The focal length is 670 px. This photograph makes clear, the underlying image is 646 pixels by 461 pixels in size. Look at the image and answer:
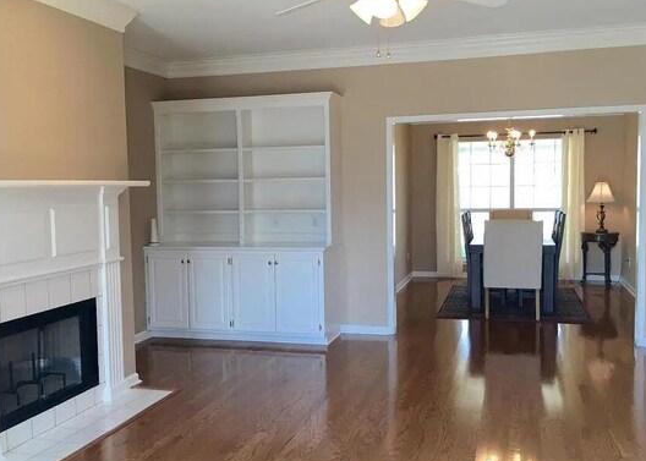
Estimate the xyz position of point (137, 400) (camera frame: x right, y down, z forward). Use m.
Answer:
(-1.21, 1.11, 4.35)

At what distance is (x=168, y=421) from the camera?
398 centimetres

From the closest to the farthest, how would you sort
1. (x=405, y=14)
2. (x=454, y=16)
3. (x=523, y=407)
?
(x=405, y=14), (x=523, y=407), (x=454, y=16)

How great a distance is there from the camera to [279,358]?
541cm

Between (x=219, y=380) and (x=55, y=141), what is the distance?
2.00 m

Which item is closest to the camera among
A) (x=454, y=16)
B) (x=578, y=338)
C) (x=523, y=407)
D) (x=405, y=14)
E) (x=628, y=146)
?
(x=405, y=14)

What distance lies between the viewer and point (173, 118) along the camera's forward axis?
651 cm

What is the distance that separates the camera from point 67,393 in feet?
13.1

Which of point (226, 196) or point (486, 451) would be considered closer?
point (486, 451)

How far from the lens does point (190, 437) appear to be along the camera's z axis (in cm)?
373

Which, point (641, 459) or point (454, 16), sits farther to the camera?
point (454, 16)

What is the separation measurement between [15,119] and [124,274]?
4.39 feet

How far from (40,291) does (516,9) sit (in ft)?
11.8

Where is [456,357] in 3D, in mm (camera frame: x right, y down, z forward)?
(1066, 1013, 5330)

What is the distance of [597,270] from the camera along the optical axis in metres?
9.36

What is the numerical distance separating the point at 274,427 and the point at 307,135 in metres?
3.21

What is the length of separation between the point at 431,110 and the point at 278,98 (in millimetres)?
1341

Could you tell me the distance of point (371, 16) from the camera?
10.3 ft

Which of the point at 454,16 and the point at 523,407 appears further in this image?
the point at 454,16

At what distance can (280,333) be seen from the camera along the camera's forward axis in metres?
5.92

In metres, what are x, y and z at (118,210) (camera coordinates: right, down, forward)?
(-1.35, -0.13, 4.43)

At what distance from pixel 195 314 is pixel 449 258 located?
4789 mm

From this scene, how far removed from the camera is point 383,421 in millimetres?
3923
